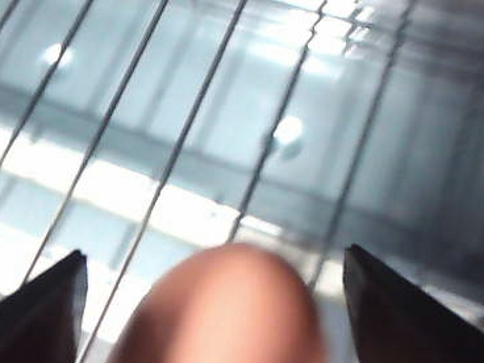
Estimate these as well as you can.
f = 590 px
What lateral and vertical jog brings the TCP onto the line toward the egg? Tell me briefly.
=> I'd say 0.0 inches left and 0.4 inches down.
